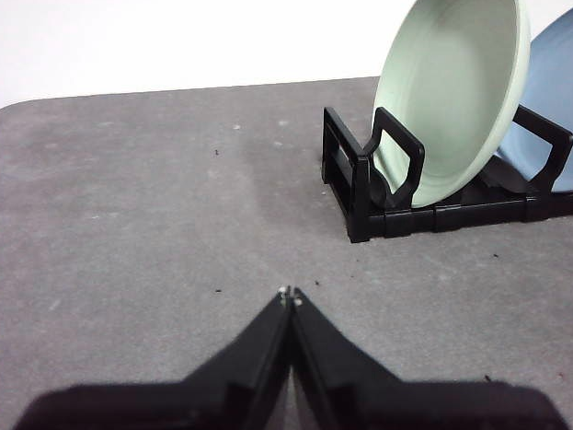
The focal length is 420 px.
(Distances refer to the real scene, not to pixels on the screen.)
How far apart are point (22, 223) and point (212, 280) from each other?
0.199m

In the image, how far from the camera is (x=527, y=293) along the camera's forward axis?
0.287m

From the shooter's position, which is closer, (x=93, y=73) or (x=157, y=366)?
(x=157, y=366)

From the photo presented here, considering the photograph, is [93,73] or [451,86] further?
[93,73]

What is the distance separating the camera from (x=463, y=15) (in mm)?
348

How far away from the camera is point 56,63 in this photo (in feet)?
2.172

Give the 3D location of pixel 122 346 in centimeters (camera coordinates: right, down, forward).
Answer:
(-10.1, 8.2, 26.1)

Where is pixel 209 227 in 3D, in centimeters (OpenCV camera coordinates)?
(-6.7, 1.1, 36.4)

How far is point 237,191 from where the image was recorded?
0.416m

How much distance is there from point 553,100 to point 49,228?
48.4 centimetres

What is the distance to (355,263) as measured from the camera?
0.321 meters

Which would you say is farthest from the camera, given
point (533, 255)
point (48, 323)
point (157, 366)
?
point (533, 255)

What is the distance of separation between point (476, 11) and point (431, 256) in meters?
0.196

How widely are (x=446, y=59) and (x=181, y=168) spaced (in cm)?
28.5

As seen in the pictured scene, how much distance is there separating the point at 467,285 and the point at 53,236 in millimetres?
334

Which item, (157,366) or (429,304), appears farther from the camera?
(429,304)

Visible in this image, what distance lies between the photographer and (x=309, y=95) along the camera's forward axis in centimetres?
66.1

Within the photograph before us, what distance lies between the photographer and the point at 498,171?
0.407 m

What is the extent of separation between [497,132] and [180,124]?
0.413 meters

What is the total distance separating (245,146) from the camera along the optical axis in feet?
1.657

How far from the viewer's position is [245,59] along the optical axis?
704 mm

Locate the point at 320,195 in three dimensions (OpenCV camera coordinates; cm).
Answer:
(3.3, -1.9, 40.6)

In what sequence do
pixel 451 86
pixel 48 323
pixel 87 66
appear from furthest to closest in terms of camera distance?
1. pixel 87 66
2. pixel 451 86
3. pixel 48 323
